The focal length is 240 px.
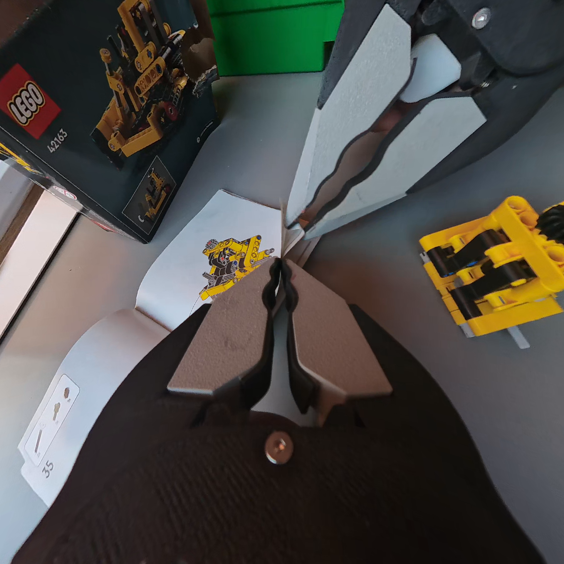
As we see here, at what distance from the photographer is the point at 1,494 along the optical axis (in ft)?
0.493

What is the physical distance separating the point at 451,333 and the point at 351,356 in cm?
10.3

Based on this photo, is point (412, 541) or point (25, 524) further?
point (25, 524)

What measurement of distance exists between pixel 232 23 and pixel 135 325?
0.270 metres

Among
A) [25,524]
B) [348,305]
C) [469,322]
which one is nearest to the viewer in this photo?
[348,305]

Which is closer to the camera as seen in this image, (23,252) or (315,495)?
(315,495)

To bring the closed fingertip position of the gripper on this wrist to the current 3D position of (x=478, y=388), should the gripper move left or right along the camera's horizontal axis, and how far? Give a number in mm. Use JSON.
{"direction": "right", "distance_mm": 108}

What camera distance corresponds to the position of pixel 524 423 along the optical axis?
0.121 m

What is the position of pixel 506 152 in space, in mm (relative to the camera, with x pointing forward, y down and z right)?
(174, -95, 165)

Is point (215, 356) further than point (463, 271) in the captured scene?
No

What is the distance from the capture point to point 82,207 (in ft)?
0.501

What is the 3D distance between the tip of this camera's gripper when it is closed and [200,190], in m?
0.113

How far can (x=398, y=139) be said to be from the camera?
0.113 metres

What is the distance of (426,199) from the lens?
172 mm

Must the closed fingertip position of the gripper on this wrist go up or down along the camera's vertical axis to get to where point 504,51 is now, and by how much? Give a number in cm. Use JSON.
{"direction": "up", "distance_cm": 7.3}

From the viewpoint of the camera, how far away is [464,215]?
0.163 m

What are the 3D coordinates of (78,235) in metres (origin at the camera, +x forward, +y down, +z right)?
(0.216, -0.043, -0.186)

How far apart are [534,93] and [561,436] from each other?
0.158 meters

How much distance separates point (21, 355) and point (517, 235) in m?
0.318

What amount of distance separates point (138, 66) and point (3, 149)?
8.9cm

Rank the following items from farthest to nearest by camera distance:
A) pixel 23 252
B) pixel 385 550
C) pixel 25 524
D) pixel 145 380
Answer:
1. pixel 23 252
2. pixel 25 524
3. pixel 145 380
4. pixel 385 550

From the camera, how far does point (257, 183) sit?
200 mm

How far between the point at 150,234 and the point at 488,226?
22.2 centimetres

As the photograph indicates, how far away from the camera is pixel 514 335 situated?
0.123 meters

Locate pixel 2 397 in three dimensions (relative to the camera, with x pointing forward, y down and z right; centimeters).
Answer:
(17.4, 8.5, -20.5)

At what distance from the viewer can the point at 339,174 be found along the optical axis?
7.55 inches

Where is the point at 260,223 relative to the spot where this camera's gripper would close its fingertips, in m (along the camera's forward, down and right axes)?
(0.025, -0.029, -0.016)
